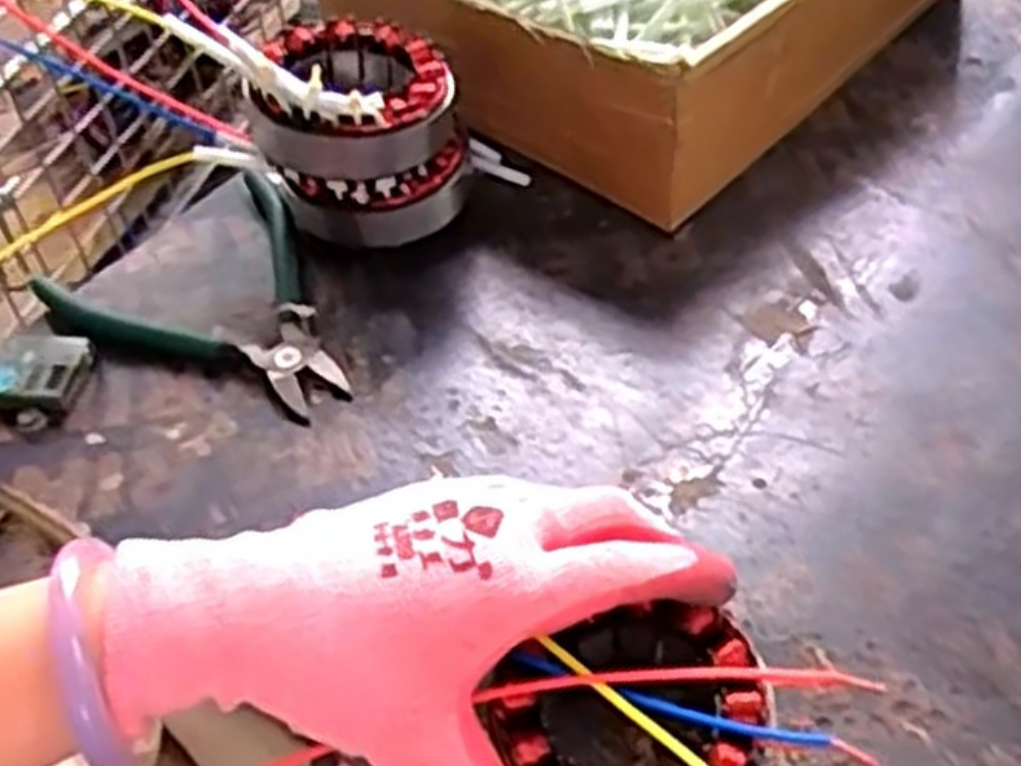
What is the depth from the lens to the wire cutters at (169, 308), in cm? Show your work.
Opposite edges: (51, 328), (286, 202)
Real size across the view ≈ 11.5 cm
Size in pixels = √((286 − 51)² + (328 − 202)²) = 267 px
Focal length ≈ 1200 px
Depth = focal length × real size ÷ size in pixels = 1200 × 11.5 ÷ 267 = 51.7 cm
